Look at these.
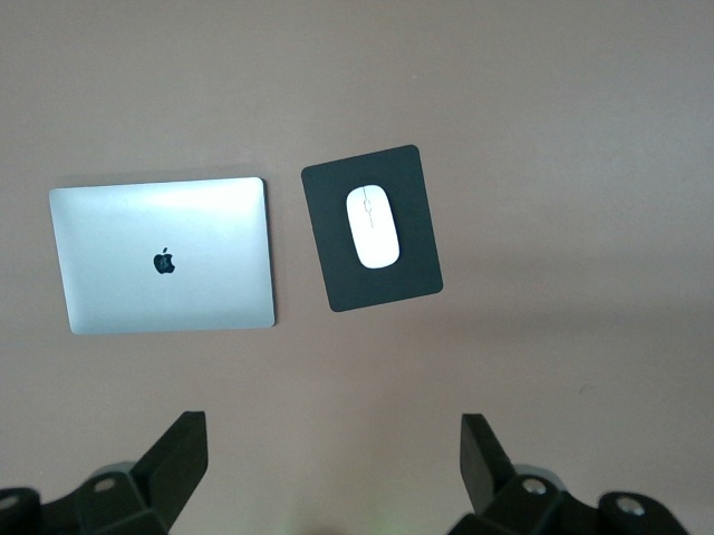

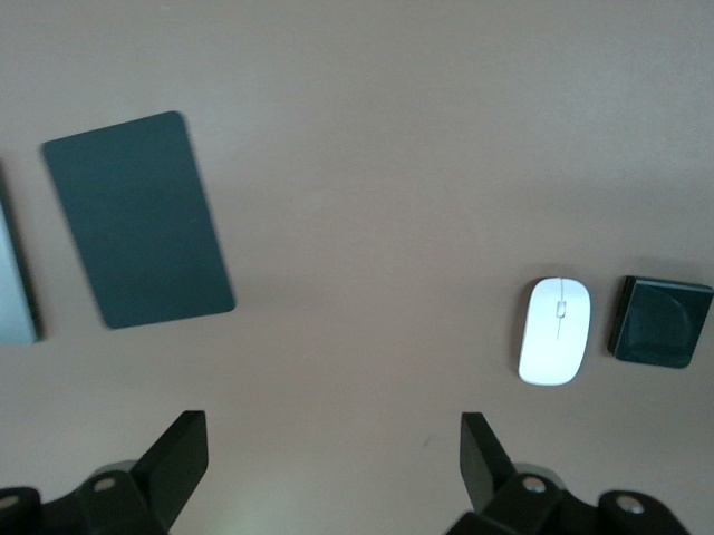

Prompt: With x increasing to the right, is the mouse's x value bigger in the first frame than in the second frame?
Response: no

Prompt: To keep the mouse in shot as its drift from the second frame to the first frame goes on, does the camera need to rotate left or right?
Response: left

